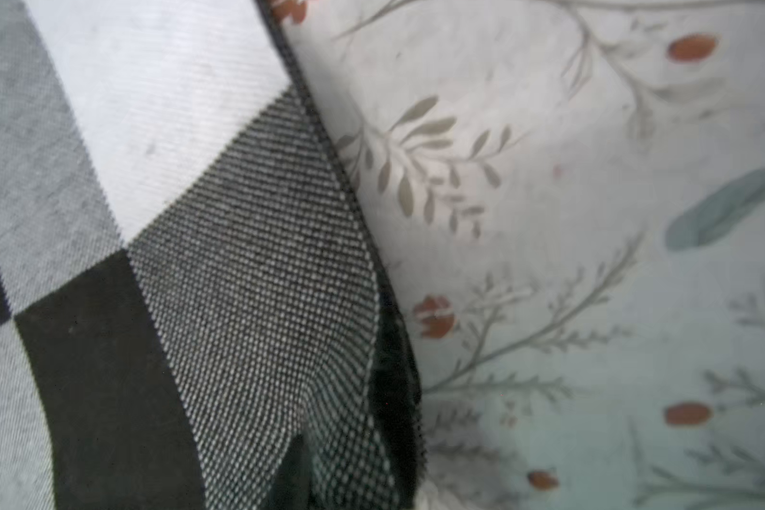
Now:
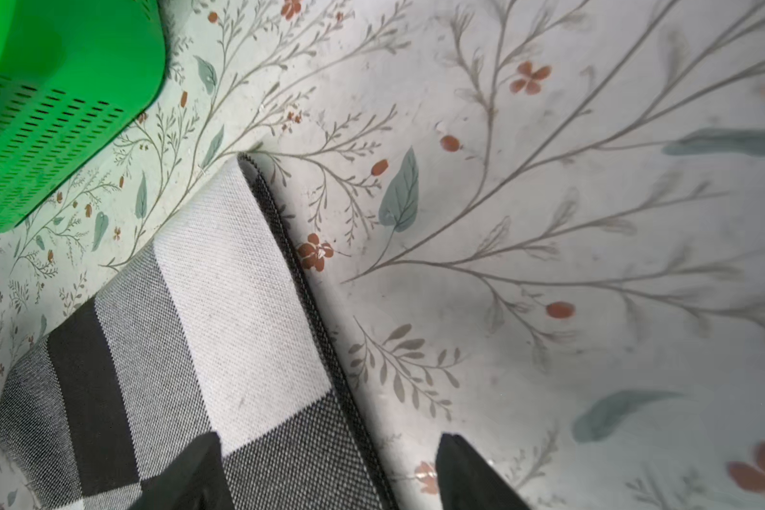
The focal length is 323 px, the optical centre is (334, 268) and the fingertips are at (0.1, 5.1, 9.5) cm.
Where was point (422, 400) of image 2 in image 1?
[439, 210]
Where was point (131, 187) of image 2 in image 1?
out of view
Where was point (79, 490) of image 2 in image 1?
out of view
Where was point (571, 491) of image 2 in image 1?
[643, 319]
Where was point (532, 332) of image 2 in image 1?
[635, 89]
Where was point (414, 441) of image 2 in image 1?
[418, 271]
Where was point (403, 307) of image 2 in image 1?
[428, 69]
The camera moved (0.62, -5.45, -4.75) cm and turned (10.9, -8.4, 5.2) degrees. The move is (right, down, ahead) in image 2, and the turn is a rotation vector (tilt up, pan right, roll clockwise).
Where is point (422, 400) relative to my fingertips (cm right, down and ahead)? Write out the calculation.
In image 1: (439, 210)
Lens distortion: small, but non-square pixels can throw off triangulation
Depth ~ 13.8 cm
Right of the camera ~ 3.8 cm
Down from the camera ~ 5.2 cm
From the fingertips = (right, down, depth) - fingertips = (3.8, 5.2, 13.8) - (0.1, 5.1, 9.5) = (3.7, 0.1, 4.3) cm
Between the fingers? no
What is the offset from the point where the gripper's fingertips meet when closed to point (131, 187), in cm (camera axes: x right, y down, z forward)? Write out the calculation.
In image 1: out of view, so can't triangulate
Depth ~ 25.7 cm
Right of the camera ~ -16.2 cm
Down from the camera ~ -6.1 cm
From the fingertips = (right, down, depth) - fingertips = (-16.2, -6.1, 25.7) - (0.1, 5.1, 9.5) = (-16.3, -11.2, 16.2) cm
Between the fingers? no
